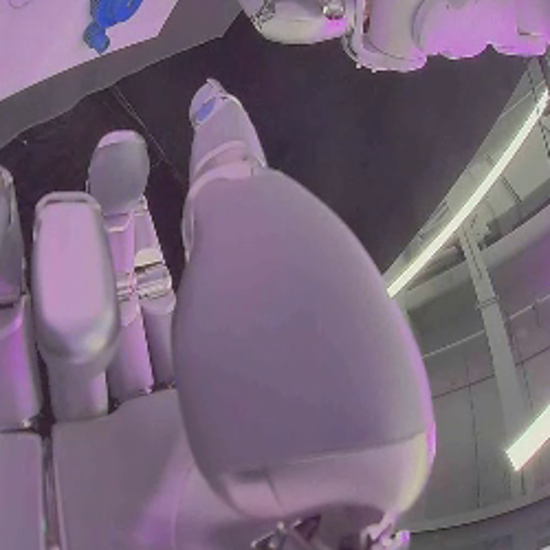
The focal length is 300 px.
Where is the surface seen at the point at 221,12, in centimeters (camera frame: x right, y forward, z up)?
(-9.3, 50.0, 43.1)

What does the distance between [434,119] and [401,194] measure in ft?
0.934

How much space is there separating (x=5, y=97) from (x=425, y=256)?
263.0cm

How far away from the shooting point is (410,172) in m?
1.157

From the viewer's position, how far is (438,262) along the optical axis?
2.559 m

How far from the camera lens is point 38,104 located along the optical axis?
0.199 m

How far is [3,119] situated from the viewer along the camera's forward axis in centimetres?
16.4

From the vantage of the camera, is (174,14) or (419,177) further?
(419,177)

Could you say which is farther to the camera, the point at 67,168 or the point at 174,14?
the point at 67,168

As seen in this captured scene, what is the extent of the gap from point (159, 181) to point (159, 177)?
0.035ft

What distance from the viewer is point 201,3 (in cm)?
37.4

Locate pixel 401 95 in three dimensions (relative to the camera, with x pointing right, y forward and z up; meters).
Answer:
(0.505, 1.005, 0.515)

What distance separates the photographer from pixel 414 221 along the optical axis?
4.138 ft

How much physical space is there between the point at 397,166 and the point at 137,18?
43.30 inches

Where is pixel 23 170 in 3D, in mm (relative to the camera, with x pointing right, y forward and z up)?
(-565, 486, 174)

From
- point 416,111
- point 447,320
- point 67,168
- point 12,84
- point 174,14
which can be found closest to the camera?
point 12,84

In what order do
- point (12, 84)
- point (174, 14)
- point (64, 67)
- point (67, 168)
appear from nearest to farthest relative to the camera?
point (12, 84) → point (64, 67) → point (174, 14) → point (67, 168)

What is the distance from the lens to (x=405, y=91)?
1.001 meters

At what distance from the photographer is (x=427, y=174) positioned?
117.8 cm

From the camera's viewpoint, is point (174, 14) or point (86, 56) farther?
point (174, 14)

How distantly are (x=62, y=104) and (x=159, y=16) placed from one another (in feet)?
0.510

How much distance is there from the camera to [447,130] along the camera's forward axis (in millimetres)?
1117

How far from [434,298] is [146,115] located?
2677 millimetres
